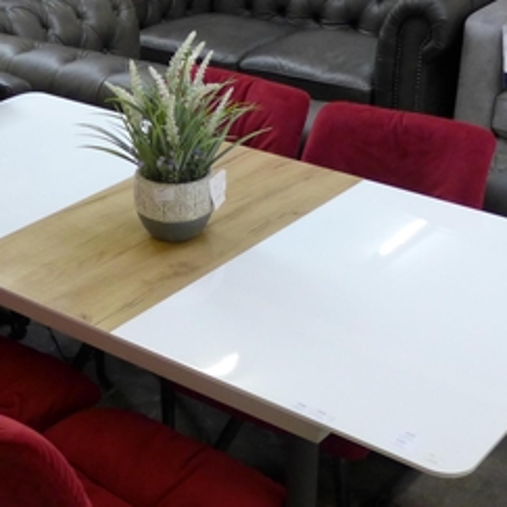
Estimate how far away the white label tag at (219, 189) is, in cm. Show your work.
Edges: (218, 170), (218, 210)
Physical size ≈ 7.3 cm
Size in pixels = 210 − 170 = 40 px
Focal length ≈ 1060 px
Depth = focal length × physical size ÷ size in pixels = 1060 × 7.3 ÷ 40 = 193.4 cm
